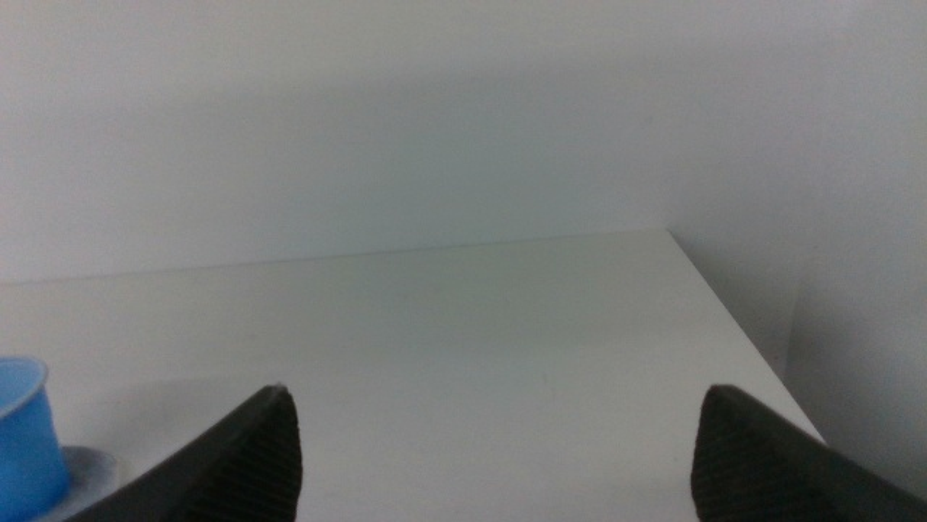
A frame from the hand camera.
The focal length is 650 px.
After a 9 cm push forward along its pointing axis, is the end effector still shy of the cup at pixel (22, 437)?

Yep

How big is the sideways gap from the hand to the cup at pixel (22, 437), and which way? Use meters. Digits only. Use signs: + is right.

-0.235

